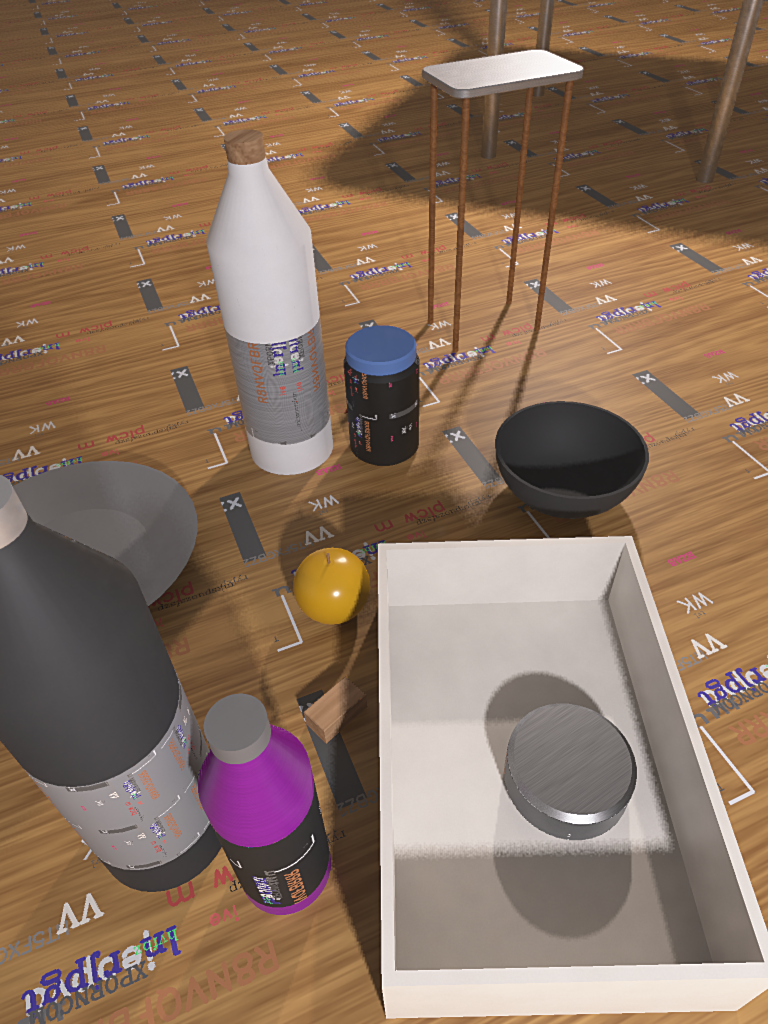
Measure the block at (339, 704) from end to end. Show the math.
Real size ≈ 4.4 cm
Edge pixels: (313, 729), (358, 688)
Apparent size = √((358 - 313)² + (729 - 688)²) = 61 px
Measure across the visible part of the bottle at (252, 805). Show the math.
Real size ≈ 5.9 cm
Edge pixels: (207, 816), (316, 792)
Apparent size = √((316 - 207)² + (816 - 792)²) = 112 px
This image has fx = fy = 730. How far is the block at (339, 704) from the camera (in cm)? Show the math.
Distance from the camera = focal length · real size / apparent size = 730 · 4.4 / 61 = 52.7 cm
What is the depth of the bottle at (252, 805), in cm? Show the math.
Distance from the camera = focal length · real size / apparent size = 730 · 5.9 / 112 = 38.5 cm
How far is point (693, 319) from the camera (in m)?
0.936
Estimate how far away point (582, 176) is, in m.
1.273
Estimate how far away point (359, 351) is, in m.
0.678
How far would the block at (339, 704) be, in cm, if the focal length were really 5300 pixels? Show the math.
Distance from the camera = focal length · real size / apparent size = 5300 · 4.4 / 61 = 382.3 cm
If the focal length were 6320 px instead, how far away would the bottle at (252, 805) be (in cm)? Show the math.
Distance from the camera = focal length · real size / apparent size = 6320 · 5.9 / 112 = 332.9 cm
